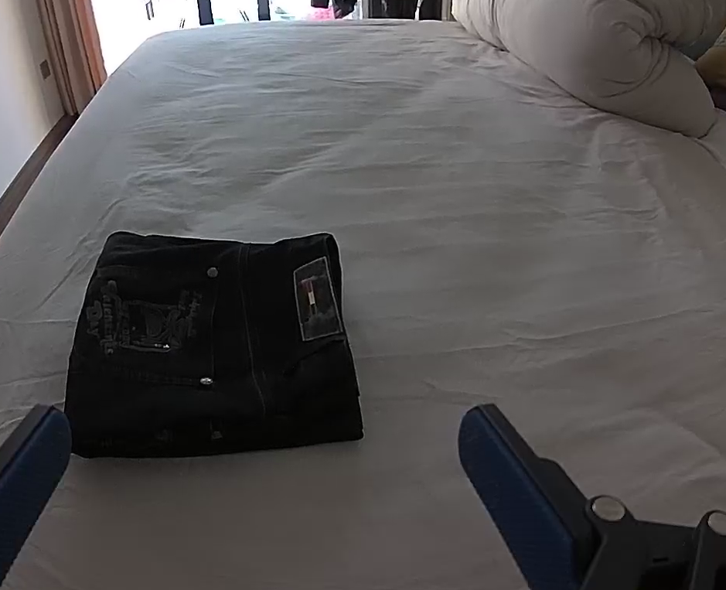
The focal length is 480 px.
- pants position in the image: [216, 343]
